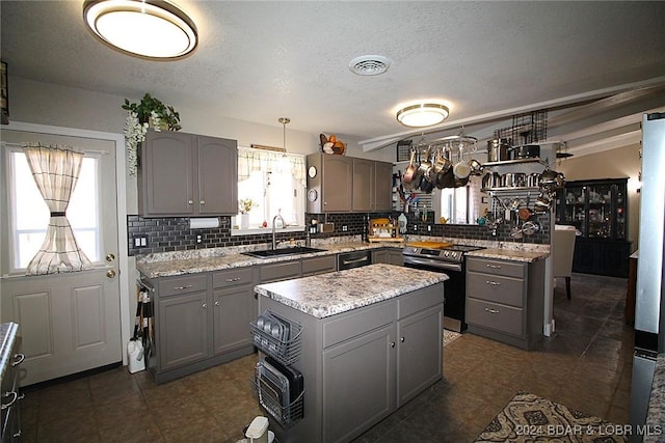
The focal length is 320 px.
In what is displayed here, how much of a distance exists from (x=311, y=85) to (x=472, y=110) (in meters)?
1.80

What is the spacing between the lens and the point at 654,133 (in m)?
1.38

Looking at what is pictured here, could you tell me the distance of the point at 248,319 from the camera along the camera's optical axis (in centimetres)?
318

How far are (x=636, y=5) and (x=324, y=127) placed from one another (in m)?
3.02

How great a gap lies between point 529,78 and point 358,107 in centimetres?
150

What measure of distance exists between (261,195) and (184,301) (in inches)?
66.4

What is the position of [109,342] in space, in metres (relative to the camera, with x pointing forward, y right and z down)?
(2.97, -2.06, 1.12)

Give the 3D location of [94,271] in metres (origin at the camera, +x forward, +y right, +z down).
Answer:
(2.88, -2.14, 0.45)

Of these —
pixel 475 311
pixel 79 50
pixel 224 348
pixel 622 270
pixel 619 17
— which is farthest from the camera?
pixel 622 270

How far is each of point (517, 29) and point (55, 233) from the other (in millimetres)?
3673

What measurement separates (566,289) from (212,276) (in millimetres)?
5339

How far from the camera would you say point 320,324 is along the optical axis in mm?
1709

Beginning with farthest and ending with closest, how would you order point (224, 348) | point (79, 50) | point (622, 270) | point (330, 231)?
point (622, 270)
point (330, 231)
point (224, 348)
point (79, 50)

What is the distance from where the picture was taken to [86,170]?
112 inches

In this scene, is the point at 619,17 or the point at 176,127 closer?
the point at 619,17

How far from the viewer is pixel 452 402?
238 cm

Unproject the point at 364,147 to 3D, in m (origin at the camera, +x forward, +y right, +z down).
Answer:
(5.13, 0.51, -1.18)

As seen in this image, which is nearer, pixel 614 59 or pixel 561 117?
pixel 614 59

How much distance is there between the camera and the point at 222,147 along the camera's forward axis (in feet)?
10.9

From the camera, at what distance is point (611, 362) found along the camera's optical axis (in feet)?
9.81

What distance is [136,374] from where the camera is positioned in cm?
286

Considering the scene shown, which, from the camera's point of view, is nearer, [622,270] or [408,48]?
[408,48]

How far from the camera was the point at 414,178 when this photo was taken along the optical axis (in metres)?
3.38
